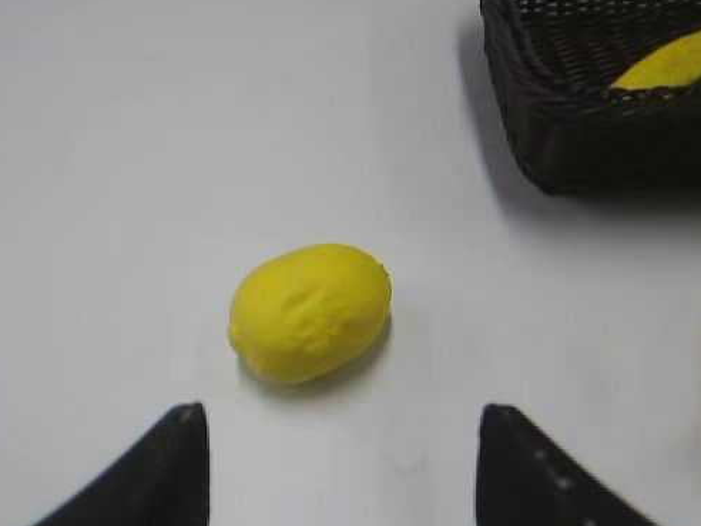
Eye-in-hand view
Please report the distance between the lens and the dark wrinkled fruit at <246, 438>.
not found

How far away does the small rounded yellow fruit at <309, 312> sit from the point where this was shot?
12.7 in

Camera distance of the point at <673, 509>?
13.1 in

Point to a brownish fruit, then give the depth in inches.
brownish fruit not found

